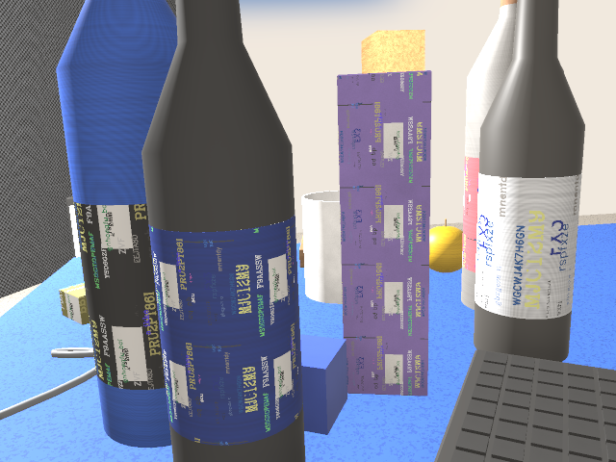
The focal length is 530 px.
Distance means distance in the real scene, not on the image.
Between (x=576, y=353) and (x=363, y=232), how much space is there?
0.224m

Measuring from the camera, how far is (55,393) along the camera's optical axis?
0.397m

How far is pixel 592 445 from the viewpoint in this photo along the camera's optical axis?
291 millimetres

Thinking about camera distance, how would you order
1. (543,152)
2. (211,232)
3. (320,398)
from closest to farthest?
(211,232) < (320,398) < (543,152)

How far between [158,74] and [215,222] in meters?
0.105

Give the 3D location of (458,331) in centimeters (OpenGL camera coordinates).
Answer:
(14.0, -9.3, -48.9)

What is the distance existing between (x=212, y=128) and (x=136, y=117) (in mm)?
76

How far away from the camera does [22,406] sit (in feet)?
1.242

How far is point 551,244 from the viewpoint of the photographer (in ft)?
1.299

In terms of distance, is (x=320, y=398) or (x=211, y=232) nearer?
(x=211, y=232)

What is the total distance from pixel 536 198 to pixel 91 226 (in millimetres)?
307

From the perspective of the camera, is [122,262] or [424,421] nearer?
[122,262]

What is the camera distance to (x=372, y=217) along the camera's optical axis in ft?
1.169

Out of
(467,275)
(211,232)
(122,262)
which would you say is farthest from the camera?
(467,275)

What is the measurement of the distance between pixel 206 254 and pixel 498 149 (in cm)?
25.6

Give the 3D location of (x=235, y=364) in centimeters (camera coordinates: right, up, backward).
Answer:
(-3.5, -6.5, -25.6)

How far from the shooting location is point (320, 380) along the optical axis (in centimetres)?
33.1

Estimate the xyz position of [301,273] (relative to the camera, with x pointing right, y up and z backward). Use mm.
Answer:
(-8, -56, -688)

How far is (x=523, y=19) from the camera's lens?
391 mm

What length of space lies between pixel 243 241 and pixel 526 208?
0.800 feet

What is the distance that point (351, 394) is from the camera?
387 millimetres

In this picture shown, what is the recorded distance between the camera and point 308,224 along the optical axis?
1.880 ft

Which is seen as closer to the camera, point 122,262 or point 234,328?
point 234,328
